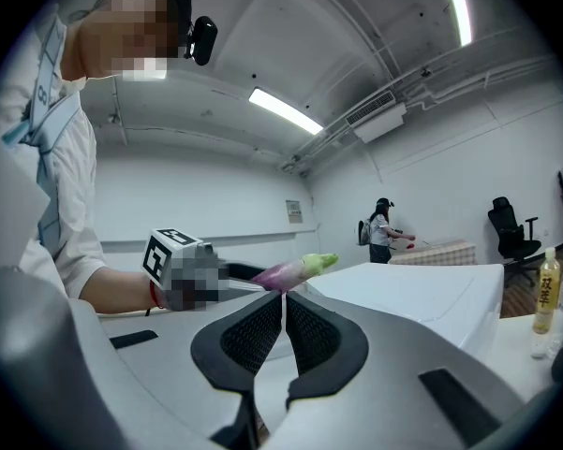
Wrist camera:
- Find the distance between the point at <392, 174> and the camera. Report lengths in feet.
- roughly 6.8 feet
- Depth comparison between the point at <155, 259> and the point at <392, 134>: which is farther?
- the point at <392, 134>
- Which one is closer to the lens, the point at <257, 239> or the point at <332, 210>, in this image?
- the point at <257, 239>
- How far is it from the point at <392, 134> over to the point at <332, 210>? Report lengths in feet.
- roughly 6.7 feet
- Give me the range from the camera to the point at <231, 206>. Report lengths in feet.
- roughly 7.8 feet
